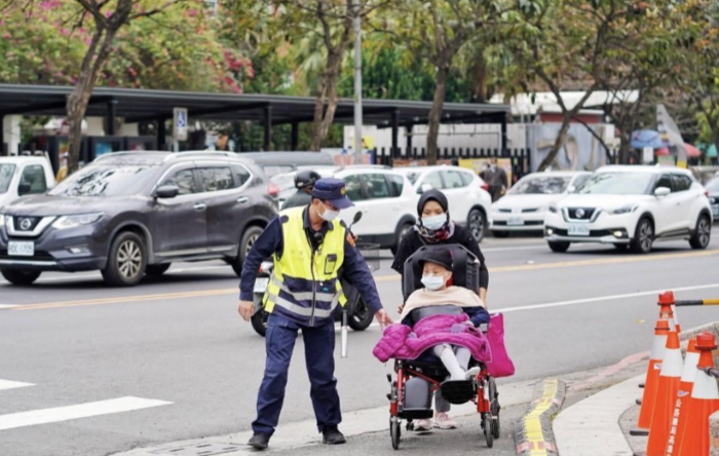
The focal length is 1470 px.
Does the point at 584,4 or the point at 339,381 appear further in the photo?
the point at 584,4

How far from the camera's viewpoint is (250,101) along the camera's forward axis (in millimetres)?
38125

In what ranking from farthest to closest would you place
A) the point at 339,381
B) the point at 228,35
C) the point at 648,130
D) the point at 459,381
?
the point at 648,130 → the point at 228,35 → the point at 339,381 → the point at 459,381

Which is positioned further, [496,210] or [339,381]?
[496,210]

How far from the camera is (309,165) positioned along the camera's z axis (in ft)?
98.7

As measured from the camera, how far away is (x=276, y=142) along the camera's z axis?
65125mm

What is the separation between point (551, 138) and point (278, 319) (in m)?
44.3

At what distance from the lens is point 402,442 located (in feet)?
29.5

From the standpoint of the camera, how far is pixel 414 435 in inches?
362

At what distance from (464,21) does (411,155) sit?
8.71m

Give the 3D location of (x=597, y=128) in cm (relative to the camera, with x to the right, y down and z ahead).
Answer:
(897, -374, 5559)

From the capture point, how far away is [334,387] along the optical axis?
353 inches

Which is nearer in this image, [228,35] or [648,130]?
[228,35]

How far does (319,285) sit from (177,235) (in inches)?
469

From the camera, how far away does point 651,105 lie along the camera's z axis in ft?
200

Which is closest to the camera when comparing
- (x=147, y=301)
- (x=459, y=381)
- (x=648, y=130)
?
(x=459, y=381)

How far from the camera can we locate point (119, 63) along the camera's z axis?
4794 cm

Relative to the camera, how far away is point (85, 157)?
34156 mm

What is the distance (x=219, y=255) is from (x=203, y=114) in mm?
20228

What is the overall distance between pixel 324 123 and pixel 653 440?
27.8 meters

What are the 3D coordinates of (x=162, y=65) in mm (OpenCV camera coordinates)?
(-6568, -5436, 49219)

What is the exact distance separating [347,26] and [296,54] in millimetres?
31904

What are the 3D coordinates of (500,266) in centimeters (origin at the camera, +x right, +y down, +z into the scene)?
(231, 63, 2416)
